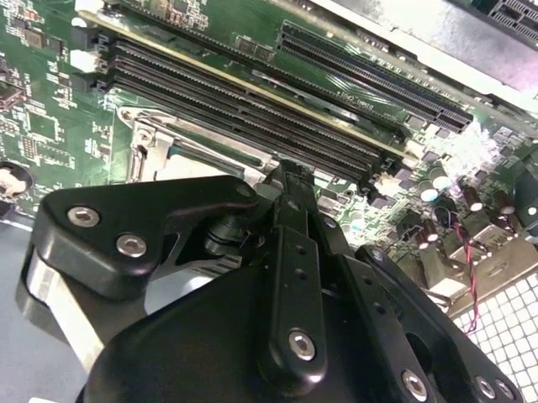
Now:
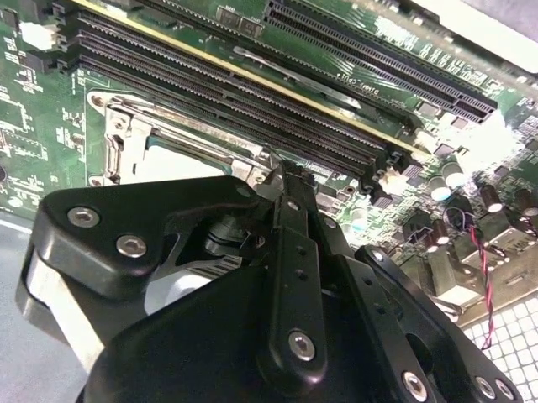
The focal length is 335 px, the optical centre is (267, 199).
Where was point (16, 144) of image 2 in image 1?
[46, 154]
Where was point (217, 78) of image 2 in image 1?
[233, 95]
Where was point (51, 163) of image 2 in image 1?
[77, 171]
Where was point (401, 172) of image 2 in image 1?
[394, 175]
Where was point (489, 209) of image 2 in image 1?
[471, 208]
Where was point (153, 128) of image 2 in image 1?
[175, 139]
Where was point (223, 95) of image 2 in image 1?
[238, 110]
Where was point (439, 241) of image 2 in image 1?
[429, 238]
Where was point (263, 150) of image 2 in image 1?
[272, 158]
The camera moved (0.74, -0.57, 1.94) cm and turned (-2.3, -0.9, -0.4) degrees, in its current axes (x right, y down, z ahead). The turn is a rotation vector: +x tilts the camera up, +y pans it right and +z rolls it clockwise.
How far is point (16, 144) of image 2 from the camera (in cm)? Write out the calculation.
Same point in image 1: (46, 154)
Lens distortion: small
Corrected for the turn = (46, 154) rotated by (2.3, 0.9, 0.4) degrees = (52, 139)
Parallax in x = 52 - 16 = 36 px
Pixels from centre = 52 - 267 = -215 px
Depth = (focal length * move right - pixels from centre * move ahead) / parallax = (335 * 0.74 - (-215) * 1.94) / 36 = (247.9 - (-417.1)) / 36 = 665 / 36 = 18.5 cm
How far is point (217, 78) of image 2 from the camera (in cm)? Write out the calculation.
Same point in image 1: (233, 95)
Lens distortion: small
Corrected for the turn = (233, 95) rotated by (2.3, 0.9, 0.4) degrees = (239, 80)
Parallax in x = 239 - 217 = 22 px
Pixels from centre = 239 - 267 = -28 px
Depth = (focal length * move right - pixels from centre * move ahead) / parallax = (335 * 0.74 - (-28) * 1.94) / 22 = (247.9 - (-54.32)) / 22 = 302.22 / 22 = 13.7 cm
